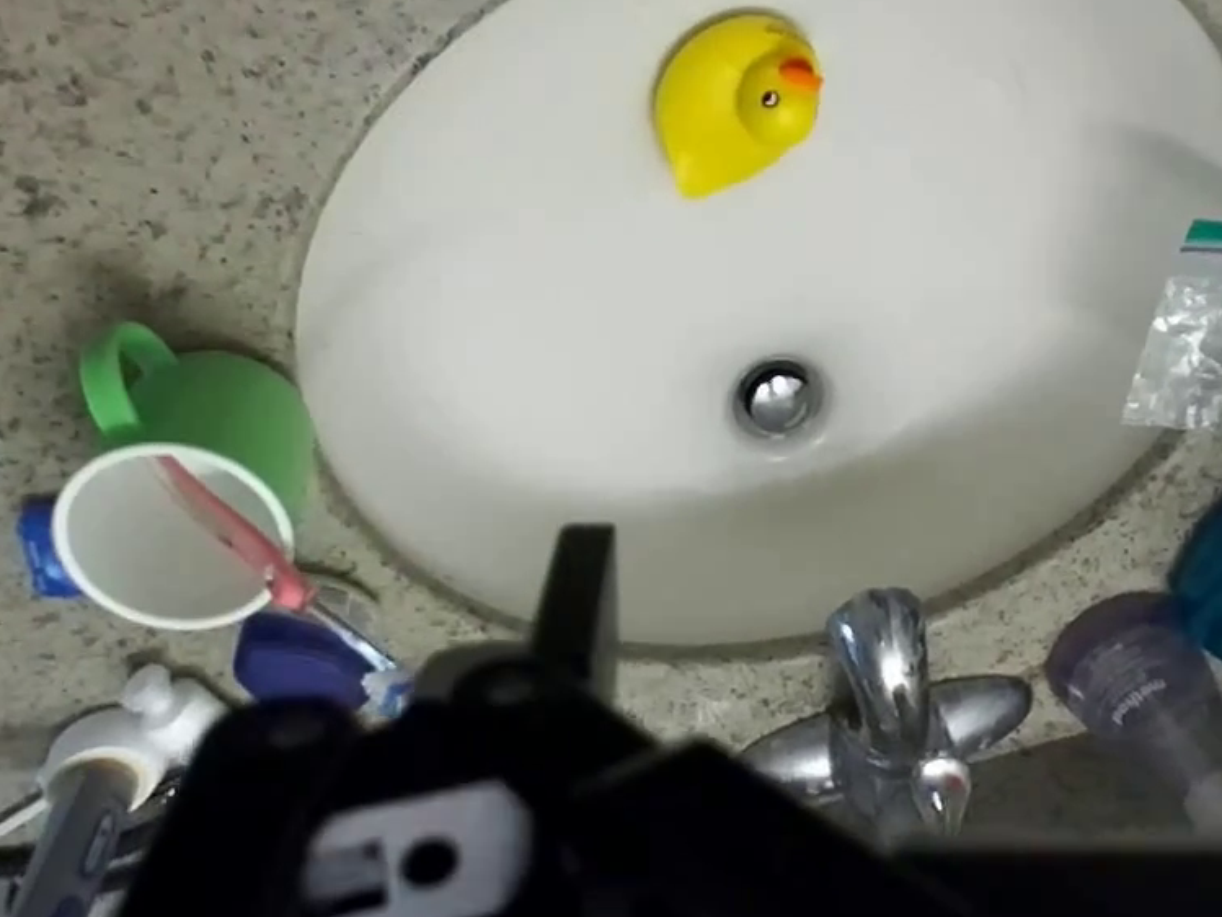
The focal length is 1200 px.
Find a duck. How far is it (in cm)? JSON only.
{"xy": [720, 111], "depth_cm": 46.9}
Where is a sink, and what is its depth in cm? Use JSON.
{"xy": [539, 315], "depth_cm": 51.1}
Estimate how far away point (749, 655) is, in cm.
62.0
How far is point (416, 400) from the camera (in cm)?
51.8
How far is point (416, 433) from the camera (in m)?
0.526
